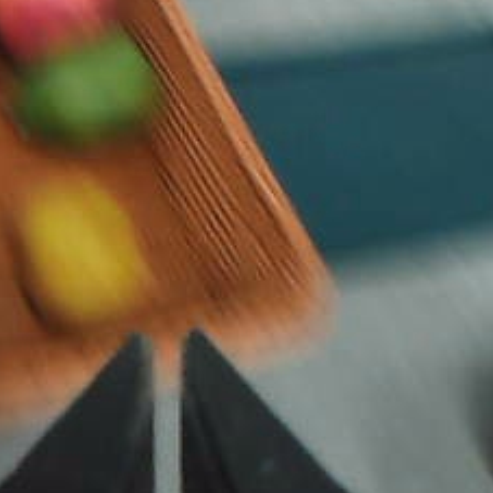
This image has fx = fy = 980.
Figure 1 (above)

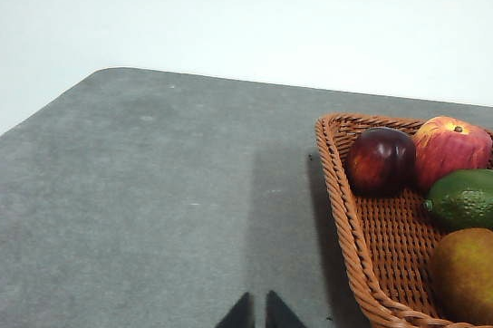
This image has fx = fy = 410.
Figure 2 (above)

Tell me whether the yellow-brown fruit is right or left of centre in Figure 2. Right.
